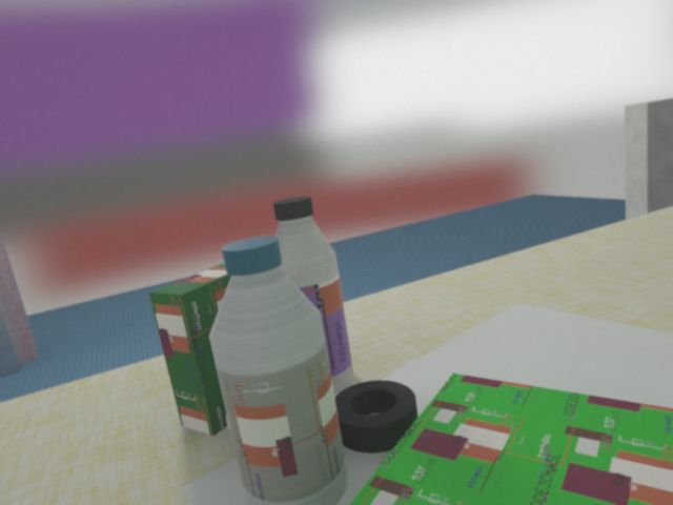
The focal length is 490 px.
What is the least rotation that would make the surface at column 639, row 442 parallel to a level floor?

0°

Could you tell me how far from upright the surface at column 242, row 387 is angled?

0°

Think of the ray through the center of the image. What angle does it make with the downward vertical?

77°

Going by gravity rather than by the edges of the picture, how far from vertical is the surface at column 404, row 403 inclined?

90°

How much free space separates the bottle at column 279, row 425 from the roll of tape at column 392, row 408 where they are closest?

12 mm

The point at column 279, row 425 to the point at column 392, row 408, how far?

100 mm

